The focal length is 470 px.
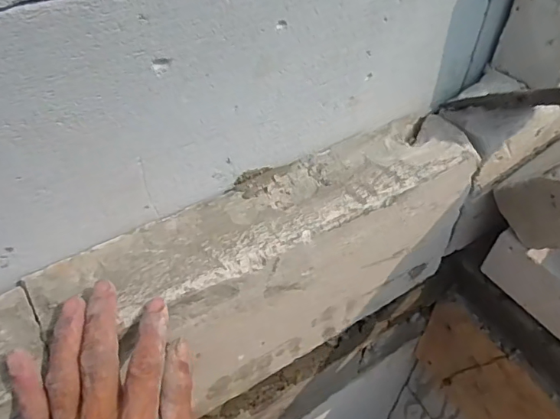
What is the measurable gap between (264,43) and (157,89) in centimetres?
8.1

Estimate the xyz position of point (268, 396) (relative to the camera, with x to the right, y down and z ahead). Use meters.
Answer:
(-0.013, 0.198, 0.504)

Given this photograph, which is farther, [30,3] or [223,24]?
[223,24]

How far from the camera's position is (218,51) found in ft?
0.996

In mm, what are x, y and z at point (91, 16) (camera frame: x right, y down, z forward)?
(-103, -105, 248)

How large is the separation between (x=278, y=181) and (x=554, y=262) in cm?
30.9

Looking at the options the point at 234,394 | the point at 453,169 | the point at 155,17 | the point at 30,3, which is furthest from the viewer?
the point at 234,394

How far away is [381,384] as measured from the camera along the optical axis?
146.7 centimetres

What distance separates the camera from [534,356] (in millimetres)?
542

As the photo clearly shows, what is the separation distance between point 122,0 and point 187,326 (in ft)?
0.732

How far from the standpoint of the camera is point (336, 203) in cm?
37.5

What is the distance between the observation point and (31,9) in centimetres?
23.1

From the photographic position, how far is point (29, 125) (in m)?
0.267

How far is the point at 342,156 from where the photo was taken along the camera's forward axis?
0.415 metres

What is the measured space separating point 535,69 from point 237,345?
38.2cm

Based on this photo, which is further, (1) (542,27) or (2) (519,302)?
(2) (519,302)

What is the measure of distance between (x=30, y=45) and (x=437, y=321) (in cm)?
59.6

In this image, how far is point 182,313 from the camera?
0.328 m

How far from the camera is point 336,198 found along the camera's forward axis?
1.242ft

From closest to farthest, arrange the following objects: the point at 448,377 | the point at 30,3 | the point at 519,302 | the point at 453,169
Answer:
the point at 30,3 < the point at 453,169 < the point at 519,302 < the point at 448,377

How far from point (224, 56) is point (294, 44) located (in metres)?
0.058

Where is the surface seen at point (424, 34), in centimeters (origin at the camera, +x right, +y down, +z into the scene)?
(12.8, -15.6, 41.0)

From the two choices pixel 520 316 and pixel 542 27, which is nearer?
pixel 542 27
